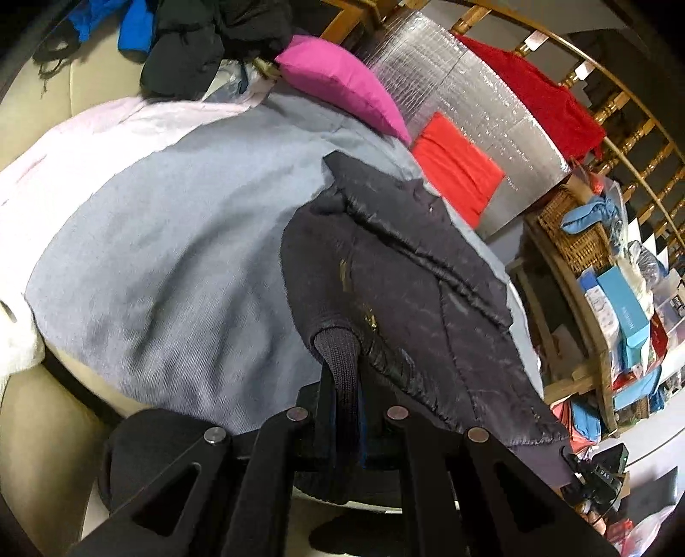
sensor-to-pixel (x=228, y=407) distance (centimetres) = 17.5
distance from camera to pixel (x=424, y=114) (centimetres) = 83.8
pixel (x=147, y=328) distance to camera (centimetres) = 16.6
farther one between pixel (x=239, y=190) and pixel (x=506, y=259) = pixel (x=506, y=259)
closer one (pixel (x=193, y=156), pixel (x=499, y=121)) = pixel (x=193, y=156)
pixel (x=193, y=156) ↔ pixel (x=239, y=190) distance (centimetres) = 9.6
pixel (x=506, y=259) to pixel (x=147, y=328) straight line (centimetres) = 150.2
